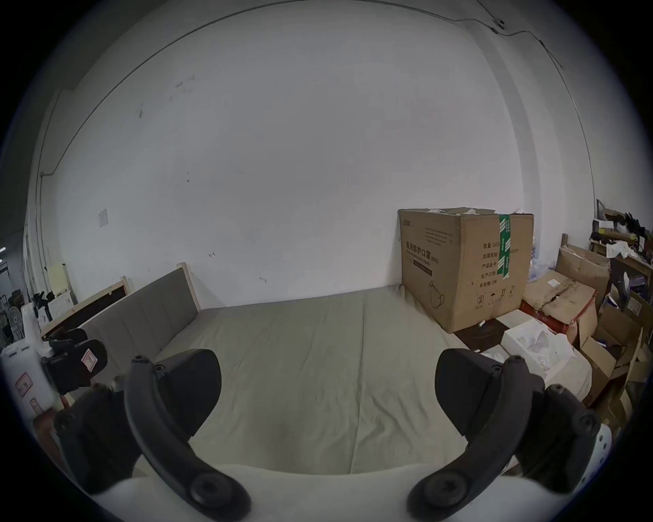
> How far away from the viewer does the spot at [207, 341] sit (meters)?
roughly 0.852 m
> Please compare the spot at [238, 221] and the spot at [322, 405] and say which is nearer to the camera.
the spot at [322, 405]
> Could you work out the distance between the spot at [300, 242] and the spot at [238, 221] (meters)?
roughly 0.423 m
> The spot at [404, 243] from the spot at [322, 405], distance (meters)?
roughly 0.994 m
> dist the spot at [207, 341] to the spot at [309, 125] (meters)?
roughly 1.370 m
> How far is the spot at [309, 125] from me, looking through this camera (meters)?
roughly 0.984 m
